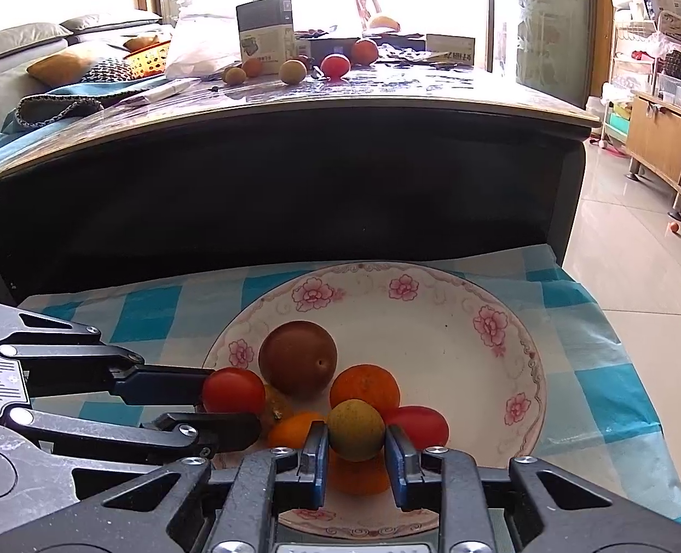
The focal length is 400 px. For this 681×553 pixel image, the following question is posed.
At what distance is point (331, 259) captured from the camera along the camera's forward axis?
32.7cm

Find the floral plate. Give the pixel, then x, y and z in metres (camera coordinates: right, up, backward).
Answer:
(529, 382), at (0.095, -0.051, -0.183)

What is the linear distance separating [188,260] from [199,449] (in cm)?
23.7

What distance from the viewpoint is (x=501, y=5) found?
6.440 feet

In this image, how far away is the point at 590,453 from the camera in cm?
17.3

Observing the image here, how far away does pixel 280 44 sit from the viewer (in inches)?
20.77

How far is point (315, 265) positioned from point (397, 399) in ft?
0.510

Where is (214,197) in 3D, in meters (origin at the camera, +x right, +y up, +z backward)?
(-0.097, 0.063, -0.303)

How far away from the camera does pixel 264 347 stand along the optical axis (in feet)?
0.692

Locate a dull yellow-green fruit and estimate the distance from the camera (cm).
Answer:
[357, 429], 13.1 cm

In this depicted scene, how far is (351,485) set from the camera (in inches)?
6.11

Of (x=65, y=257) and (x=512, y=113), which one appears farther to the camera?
(x=65, y=257)

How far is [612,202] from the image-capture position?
1.177 metres

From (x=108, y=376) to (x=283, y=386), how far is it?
89 millimetres

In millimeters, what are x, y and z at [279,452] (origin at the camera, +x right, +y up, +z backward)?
(-17, -46, -100)

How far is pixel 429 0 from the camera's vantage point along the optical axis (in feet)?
6.854

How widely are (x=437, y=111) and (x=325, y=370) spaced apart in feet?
0.580

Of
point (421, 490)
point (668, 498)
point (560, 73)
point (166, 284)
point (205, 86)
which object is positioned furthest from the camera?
point (560, 73)

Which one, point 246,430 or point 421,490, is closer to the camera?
point 421,490
